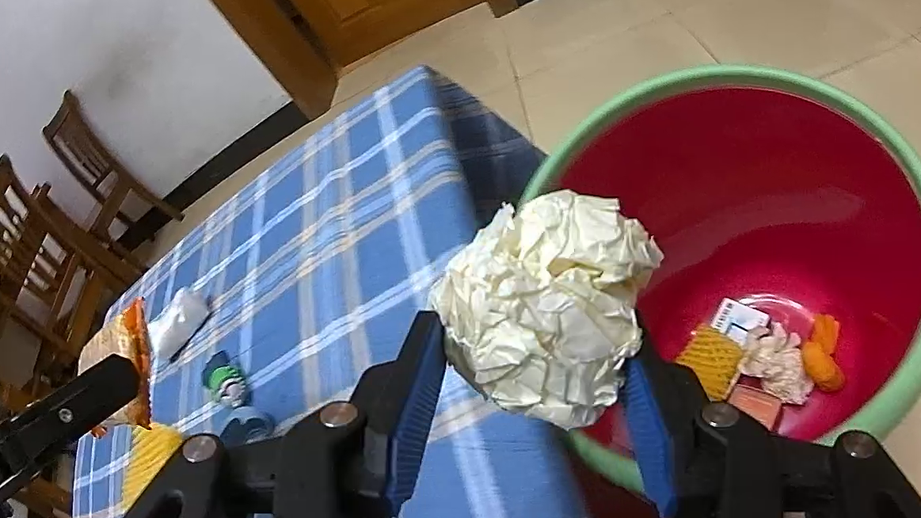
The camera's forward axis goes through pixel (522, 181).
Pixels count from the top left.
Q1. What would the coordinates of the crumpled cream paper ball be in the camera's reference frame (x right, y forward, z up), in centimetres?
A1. (0.4, 9.9, -1.7)

